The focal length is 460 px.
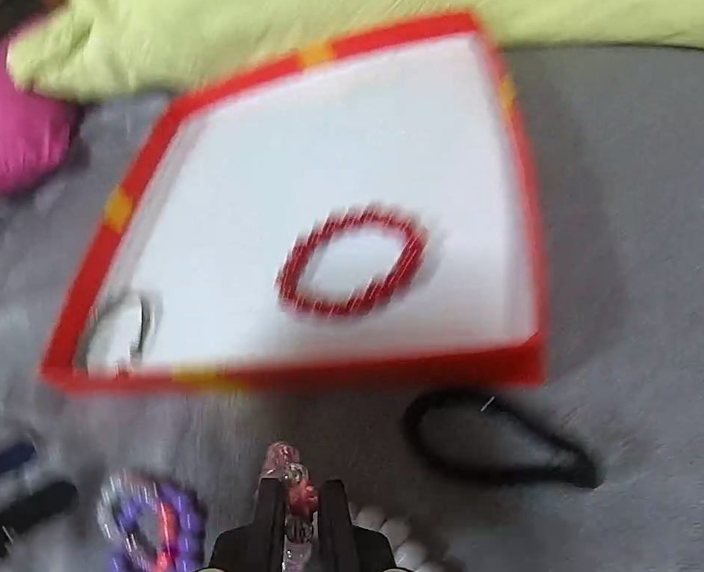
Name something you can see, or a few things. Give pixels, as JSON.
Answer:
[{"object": "black hair band", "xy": [503, 436]}, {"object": "pink bracelet", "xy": [293, 503]}]

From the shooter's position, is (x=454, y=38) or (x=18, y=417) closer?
(x=18, y=417)

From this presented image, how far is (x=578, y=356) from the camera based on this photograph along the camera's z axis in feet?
0.47

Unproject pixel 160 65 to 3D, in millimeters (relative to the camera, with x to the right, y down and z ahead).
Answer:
(-163, -210, 357)

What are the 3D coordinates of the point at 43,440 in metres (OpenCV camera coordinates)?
(-0.188, 0.088, 0.220)

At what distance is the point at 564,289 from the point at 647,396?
51mm

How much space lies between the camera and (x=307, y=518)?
11.3 cm

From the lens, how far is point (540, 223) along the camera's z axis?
7.17 inches

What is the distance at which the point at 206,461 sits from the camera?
0.566ft

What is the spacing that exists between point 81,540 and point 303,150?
252 millimetres

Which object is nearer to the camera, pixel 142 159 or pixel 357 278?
pixel 357 278

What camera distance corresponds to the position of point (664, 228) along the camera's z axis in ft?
0.52

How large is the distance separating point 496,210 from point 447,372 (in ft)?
0.26

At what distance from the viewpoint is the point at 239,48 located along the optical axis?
0.35 meters

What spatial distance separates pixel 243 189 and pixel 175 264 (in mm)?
61

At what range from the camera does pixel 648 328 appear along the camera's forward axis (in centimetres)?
13.9

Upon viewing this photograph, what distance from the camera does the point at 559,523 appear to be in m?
0.11

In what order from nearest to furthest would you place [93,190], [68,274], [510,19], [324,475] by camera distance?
[324,475] < [510,19] < [68,274] < [93,190]
